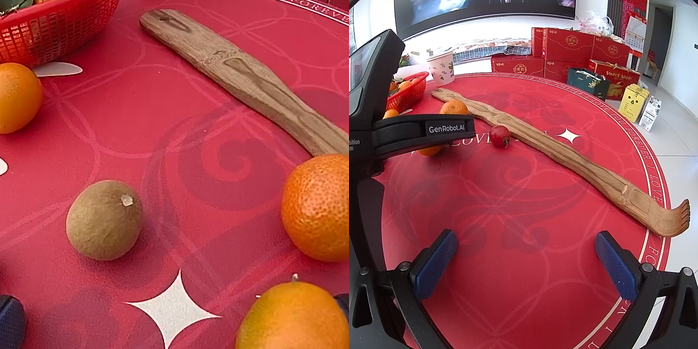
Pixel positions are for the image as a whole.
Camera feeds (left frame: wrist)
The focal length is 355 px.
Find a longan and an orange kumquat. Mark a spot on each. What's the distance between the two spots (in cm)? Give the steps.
Longan: pixel (104, 220), depth ≈ 11.1 cm
Orange kumquat: pixel (292, 347), depth ≈ 7.8 cm
Difference across the image ≈ 5.9 cm
Depth difference = 11.1 − 7.8 = 3.3 cm
Distance = √(difference across the image² + depth difference²) = √(5.9² + 3.3²) = 6.8 cm
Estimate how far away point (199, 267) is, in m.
0.12
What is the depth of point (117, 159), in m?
0.15
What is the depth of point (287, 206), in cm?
11.3
